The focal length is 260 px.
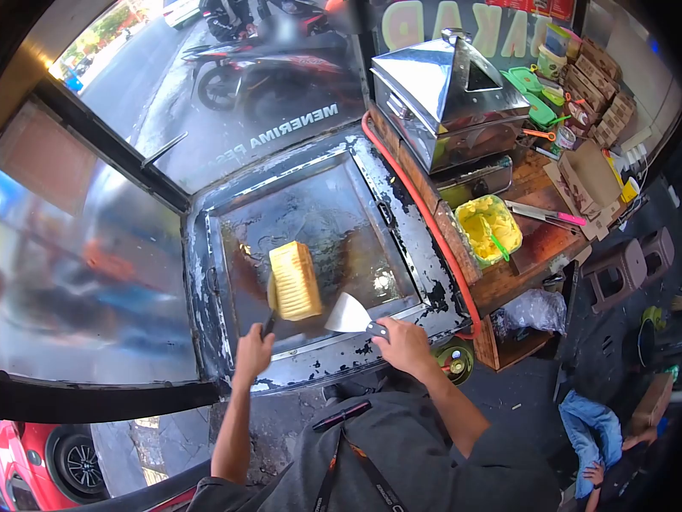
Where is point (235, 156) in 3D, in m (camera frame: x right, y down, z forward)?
(-0.334, -0.324, 0.755)

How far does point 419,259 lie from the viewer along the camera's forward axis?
63.3 cm

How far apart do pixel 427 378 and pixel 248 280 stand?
0.541m

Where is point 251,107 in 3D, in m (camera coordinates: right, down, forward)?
(-0.715, -1.243, 1.845)

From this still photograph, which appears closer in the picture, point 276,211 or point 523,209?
point 523,209

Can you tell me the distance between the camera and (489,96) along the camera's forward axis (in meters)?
0.408

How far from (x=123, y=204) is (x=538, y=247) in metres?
1.339

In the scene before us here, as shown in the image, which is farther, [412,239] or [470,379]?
[470,379]

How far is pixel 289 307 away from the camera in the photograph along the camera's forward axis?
580mm

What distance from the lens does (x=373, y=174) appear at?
0.739 metres

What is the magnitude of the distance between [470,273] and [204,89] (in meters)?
2.866

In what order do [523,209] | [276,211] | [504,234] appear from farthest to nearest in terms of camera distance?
[276,211] → [523,209] → [504,234]

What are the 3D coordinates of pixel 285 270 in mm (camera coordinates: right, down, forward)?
(-130, 34, 614)

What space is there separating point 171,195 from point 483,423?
40.10 inches

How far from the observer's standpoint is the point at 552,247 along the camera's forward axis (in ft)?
1.814

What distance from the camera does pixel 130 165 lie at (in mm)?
539

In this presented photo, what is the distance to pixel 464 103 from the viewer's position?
0.409 meters

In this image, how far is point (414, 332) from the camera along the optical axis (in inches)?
16.78

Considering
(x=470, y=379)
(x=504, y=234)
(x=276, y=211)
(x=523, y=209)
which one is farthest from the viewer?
(x=470, y=379)

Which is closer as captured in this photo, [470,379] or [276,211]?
[276,211]

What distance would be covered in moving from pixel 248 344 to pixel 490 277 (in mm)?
569

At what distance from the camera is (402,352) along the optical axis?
0.407 metres

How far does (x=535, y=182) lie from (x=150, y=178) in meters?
1.204
